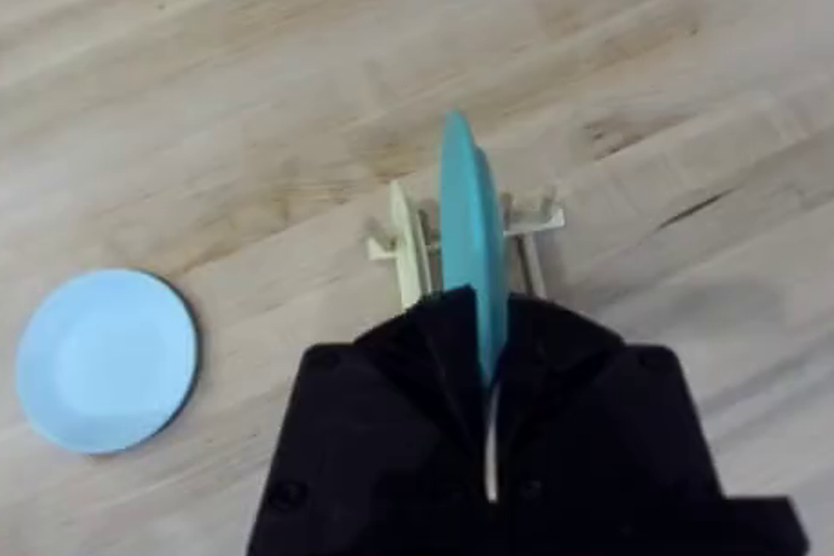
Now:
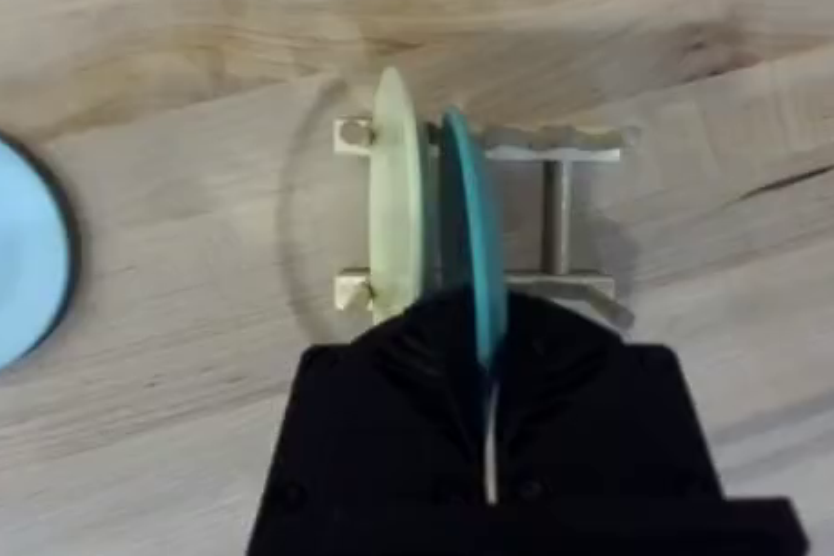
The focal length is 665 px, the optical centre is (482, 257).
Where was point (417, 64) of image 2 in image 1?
[410, 182]
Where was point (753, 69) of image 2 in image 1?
[641, 143]
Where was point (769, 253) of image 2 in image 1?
[692, 264]
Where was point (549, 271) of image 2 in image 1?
hidden
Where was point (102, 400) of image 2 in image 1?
[220, 453]
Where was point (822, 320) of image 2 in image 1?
[751, 307]
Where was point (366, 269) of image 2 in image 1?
hidden
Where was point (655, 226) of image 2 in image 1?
[599, 259]
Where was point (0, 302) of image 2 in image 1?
[152, 386]
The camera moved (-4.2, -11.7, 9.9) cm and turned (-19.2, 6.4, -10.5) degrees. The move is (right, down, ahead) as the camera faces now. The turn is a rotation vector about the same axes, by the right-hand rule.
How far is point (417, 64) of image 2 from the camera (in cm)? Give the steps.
Match in image 1: (410, 182)
Lens distortion: small
Without the rotation = (410, 182) rotated by (19.2, -6.4, 10.5) degrees = (361, -86)
Disparity in y = -86 - 64 = -150 px
Pixels from centre = -86 - 257 = -343 px
Depth = (focal length × move down - pixels from centre × move ahead) / disparity = (665 × (-11.7) - (-343) × 9.9) / (-150) = (-7780.5 - (-3395.7)) / (-150) = -4384.8 / (-150) = 29.2 cm
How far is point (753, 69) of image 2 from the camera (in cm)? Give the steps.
Match in image 1: (641, 143)
Lens distortion: small
Without the rotation = (641, 143) rotated by (19.2, -6.4, 10.5) degrees = (619, -74)
Disparity in y = -74 - 69 = -143 px
Pixels from centre = -74 - 257 = -331 px
Depth = (focal length × move down - pixels from centre × move ahead) / disparity = (665 × (-11.7) - (-331) × 9.9) / (-143) = (-7780.5 - (-3276.9)) / (-143) = -4503.6 / (-143) = 31.5 cm
